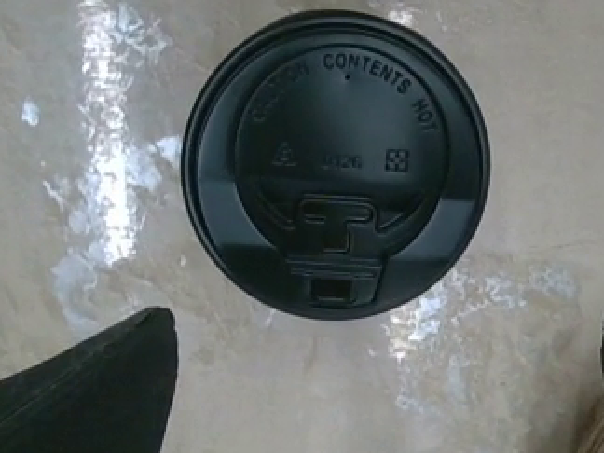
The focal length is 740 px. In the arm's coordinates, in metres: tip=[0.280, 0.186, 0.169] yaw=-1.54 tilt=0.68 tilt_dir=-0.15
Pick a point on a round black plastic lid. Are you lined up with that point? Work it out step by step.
Round black plastic lid: pixel (336, 150)
Where the gripper would land if lowered vertically: (360, 257)
Gap right in the image: about -0.006 m
Gap up in the image: about 0.030 m
Image right, in the arm's axes = (cos(yaw), sin(yaw)) = (cos(-1.54), sin(-1.54)) = (0.031, -1.000)
Image up, in the arm's axes = (-sin(yaw), cos(yaw)) = (1.000, 0.031)
Move = gap right * image right + gap up * image up = -0.006 * (0.031, -1.000) + 0.030 * (1.000, 0.031) = (0.030, 0.007) m
Target = tip + move = (0.280, 0.186) + (0.030, 0.007) = (0.310, 0.193) m
Distance to move = sqrt(0.030^2 + 0.007^2) = 0.031 m
Lined up (within 0.02 m)? 0.031 >= 0.02, so no
